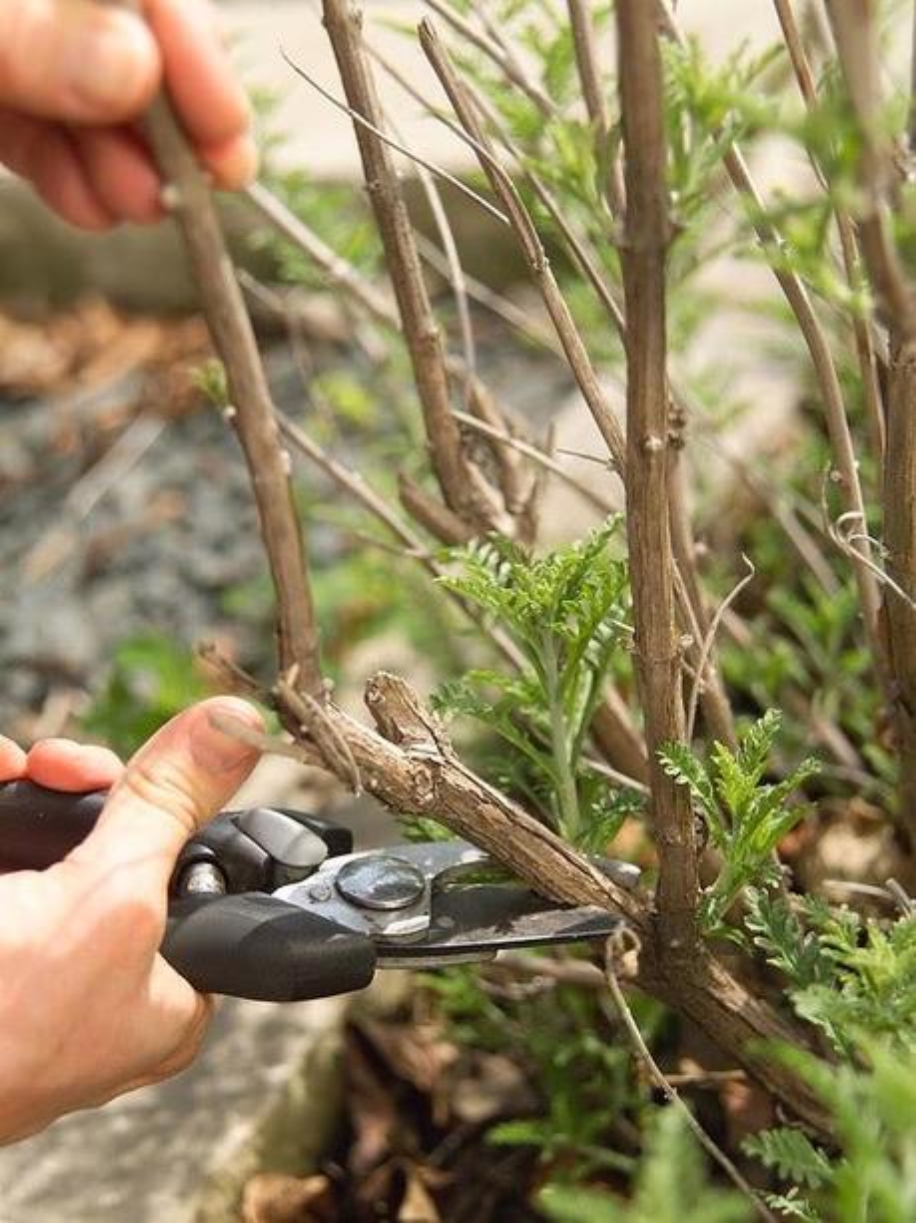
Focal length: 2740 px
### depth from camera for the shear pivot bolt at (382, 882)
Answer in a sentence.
Judging by eye, the shear pivot bolt at (382, 882) is 0.620 metres from the camera.

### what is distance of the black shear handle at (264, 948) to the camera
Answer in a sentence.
Seen from the camera, the black shear handle at (264, 948) lies at a depth of 0.593 metres.

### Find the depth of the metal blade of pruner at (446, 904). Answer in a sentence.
The estimated depth of the metal blade of pruner at (446, 904) from the camera is 0.623 metres.

